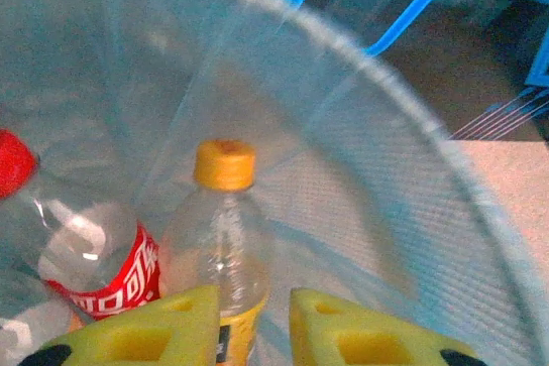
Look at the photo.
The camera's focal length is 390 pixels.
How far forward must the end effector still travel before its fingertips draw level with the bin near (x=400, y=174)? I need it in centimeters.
roughly 7.6 centimetres
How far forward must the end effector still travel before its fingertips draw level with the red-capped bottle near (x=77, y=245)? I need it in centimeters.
roughly 9.5 centimetres
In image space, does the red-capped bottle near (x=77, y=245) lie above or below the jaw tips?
above
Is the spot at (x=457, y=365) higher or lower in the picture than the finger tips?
lower
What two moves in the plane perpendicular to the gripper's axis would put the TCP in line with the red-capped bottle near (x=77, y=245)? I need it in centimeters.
9.3 centimetres left, 5.9 centimetres down
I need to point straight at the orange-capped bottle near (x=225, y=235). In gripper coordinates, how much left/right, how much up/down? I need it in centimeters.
1.4 centimetres left, 4.4 centimetres down
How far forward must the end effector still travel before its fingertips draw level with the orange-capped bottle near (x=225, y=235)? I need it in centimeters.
roughly 8.6 centimetres
